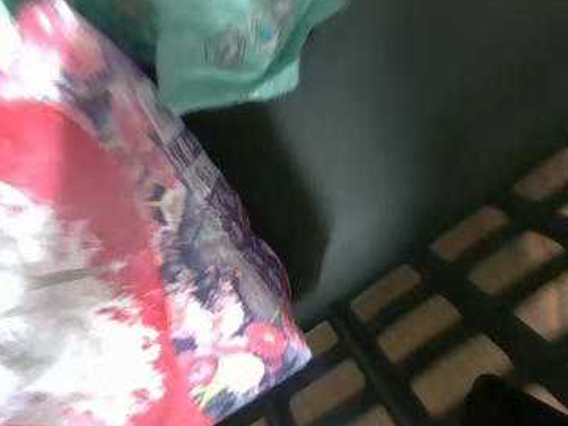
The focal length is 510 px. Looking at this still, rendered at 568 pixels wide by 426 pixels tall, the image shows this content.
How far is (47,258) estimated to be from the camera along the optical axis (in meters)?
0.128

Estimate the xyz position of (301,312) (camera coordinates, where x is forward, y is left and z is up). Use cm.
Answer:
(21.0, -0.6, -4.0)

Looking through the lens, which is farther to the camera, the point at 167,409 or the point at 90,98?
the point at 167,409

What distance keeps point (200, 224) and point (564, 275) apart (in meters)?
0.108

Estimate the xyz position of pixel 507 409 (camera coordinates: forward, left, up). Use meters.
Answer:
(0.087, -0.036, -0.032)

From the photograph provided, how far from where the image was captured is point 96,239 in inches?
5.13

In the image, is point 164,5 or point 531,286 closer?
point 164,5

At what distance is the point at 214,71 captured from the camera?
5.63 inches

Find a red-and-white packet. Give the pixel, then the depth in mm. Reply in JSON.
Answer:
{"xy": [24, 253], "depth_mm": 126}

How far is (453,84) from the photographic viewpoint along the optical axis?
200mm

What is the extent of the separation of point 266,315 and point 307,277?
0.057m

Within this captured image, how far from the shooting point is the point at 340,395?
16.9 cm

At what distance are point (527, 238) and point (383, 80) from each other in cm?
7.3

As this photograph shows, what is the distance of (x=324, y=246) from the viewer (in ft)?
0.670

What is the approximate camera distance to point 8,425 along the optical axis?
0.451ft

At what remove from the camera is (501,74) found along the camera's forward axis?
203 mm

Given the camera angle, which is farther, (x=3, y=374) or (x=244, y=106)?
(x=244, y=106)

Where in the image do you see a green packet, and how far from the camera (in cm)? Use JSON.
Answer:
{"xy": [213, 18], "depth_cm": 14.6}

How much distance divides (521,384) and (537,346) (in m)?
0.012
